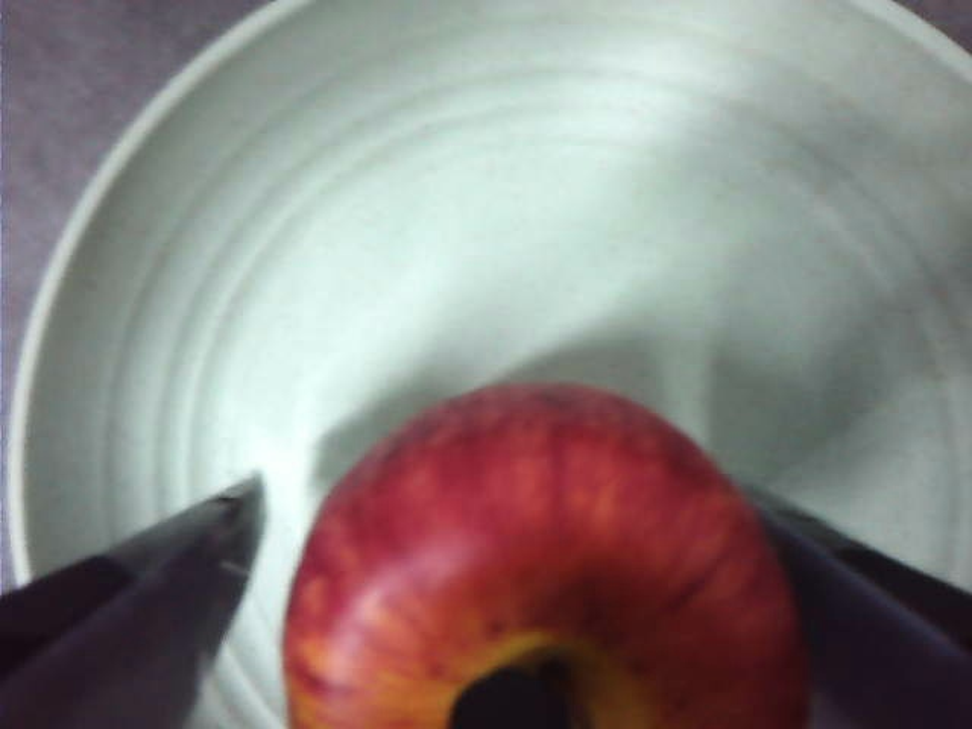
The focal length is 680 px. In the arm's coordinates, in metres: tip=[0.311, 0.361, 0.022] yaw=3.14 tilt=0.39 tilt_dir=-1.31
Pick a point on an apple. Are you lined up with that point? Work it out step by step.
Apple: pixel (538, 530)
Where the gripper would land: (497, 494)
Offset right in the image ≈ 0.010 m
Offset up in the image ≈ 0.008 m, ignoring height (the point only appears below the landing spot because of the viewpoint)
Image right, in the arm's axes = (cos(yaw), sin(yaw)) = (cos(3.14), sin(3.14)) = (-1.000, 0.002)
Image up, in the arm's axes = (-sin(yaw), cos(yaw)) = (-0.002, -1.000)
Move = offset right · image right + offset up · image up = 0.010 · (-1.000, 0.002) + 0.008 · (-0.002, -1.000) = (-0.010, -0.008) m
Goal = tip + move = (0.311, 0.361) + (-0.010, -0.008) = (0.301, 0.353) m
Length of the move = √((-0.010)² + (-0.008)²) = 0.013 m
Lined up (within 0.02 m)? 0.013 < 0.02, so yes
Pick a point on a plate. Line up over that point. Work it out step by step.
Plate: pixel (696, 205)
Where the gripper would land: (497, 494)
Offset right in the image ≈ 0.036 m
Offset up in the image ≈ 0.055 m
Image right, in the arm's axes = (cos(yaw), sin(yaw)) = (cos(3.14), sin(3.14)) = (-1.000, 0.002)
Image up, in the arm's axes = (-sin(yaw), cos(yaw)) = (-0.002, -1.000)
Move = offset right · image right + offset up · image up = 0.036 · (-1.000, 0.002) + 0.055 · (-0.002, -1.000) = (-0.036, -0.055) m
Goal = tip + move = (0.311, 0.361) + (-0.036, -0.055) = (0.275, 0.306) m
Length of the move = √((-0.036)² + (-0.055)²) = 0.066 m
Lined up before moving (within 0.02 m)? 0.066 ≥ 0.02, so no
